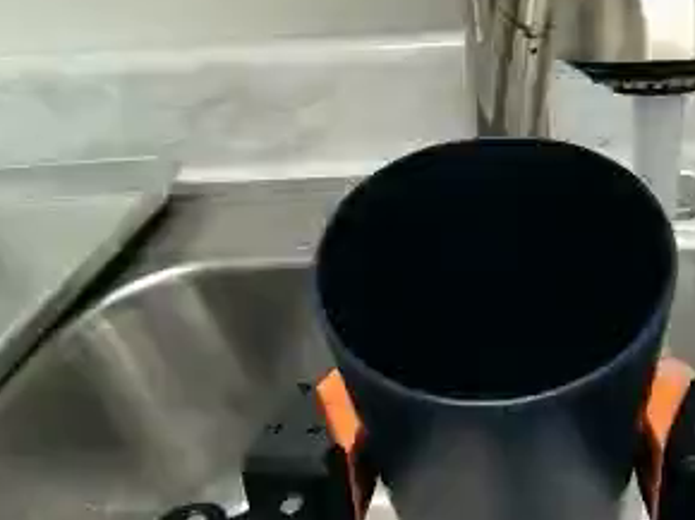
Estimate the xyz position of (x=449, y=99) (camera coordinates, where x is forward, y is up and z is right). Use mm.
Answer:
(410, 116, 73)

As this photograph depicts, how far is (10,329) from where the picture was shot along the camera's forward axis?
332 millimetres

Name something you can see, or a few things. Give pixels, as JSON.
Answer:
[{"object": "dark cup", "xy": [518, 449]}]

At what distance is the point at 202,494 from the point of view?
1.427 ft

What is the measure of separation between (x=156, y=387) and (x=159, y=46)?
9.78 inches

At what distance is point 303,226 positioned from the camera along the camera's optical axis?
1.277ft

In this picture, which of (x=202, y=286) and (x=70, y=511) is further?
(x=202, y=286)

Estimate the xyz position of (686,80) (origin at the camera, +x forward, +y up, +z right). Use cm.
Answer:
(11.0, 3.9, 7.2)

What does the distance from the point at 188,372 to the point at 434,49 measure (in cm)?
27.2

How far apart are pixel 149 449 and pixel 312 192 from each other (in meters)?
0.19

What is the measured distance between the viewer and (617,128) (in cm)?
37.7

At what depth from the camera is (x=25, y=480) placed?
1.063 ft

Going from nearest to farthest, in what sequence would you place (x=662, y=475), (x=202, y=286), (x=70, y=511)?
(x=662, y=475)
(x=70, y=511)
(x=202, y=286)

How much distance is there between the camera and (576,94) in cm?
37.1

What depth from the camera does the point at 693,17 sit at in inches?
4.09

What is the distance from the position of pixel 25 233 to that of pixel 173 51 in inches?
6.32

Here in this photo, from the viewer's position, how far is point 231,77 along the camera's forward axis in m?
0.45
